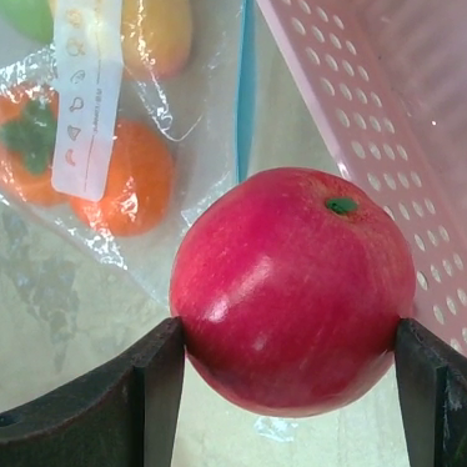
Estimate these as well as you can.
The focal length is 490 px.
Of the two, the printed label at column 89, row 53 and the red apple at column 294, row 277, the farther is the printed label.
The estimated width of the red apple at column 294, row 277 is 2.8 inches.
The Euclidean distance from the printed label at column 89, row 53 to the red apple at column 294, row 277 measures 9.1 inches.
